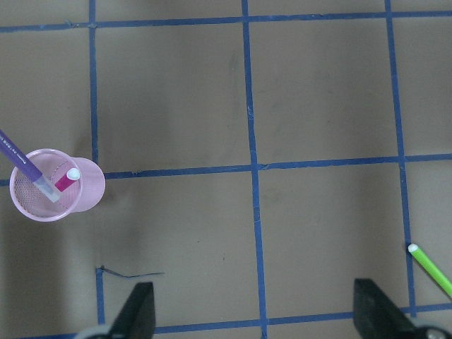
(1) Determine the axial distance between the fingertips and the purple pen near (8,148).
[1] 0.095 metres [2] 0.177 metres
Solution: [2] 0.177 metres
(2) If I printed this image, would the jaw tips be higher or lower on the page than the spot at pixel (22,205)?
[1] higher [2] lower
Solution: [2] lower
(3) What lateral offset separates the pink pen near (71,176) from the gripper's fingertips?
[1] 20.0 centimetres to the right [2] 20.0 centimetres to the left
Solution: [2] 20.0 centimetres to the left
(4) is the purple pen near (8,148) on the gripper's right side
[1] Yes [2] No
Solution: [2] No
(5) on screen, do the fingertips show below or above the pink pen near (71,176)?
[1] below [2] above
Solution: [1] below
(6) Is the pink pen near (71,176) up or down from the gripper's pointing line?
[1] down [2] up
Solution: [2] up
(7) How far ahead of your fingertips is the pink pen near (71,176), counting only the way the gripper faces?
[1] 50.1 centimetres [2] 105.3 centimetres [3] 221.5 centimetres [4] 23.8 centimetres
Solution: [4] 23.8 centimetres
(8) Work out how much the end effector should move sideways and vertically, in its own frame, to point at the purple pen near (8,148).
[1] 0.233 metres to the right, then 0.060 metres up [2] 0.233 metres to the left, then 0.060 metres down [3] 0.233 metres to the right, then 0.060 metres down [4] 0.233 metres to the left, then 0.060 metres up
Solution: [4] 0.233 metres to the left, then 0.060 metres up
